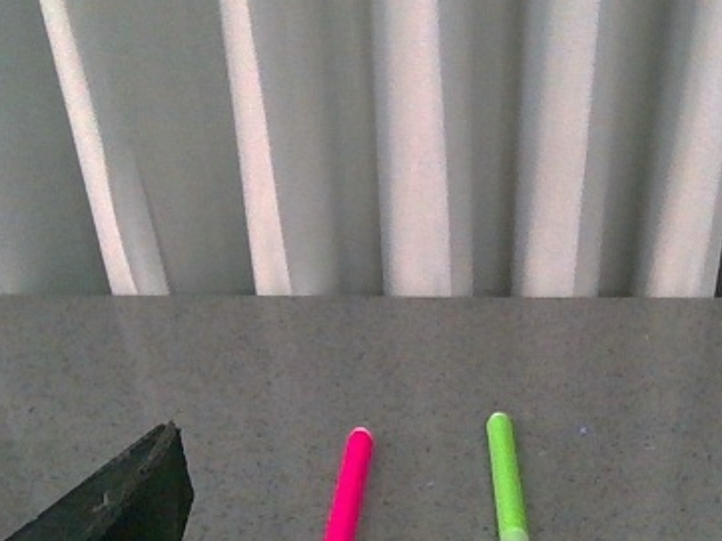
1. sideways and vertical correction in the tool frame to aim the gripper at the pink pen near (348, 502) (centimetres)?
Left by 5.8 centimetres and down by 26.6 centimetres
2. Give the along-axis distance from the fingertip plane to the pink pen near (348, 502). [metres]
0.247 metres
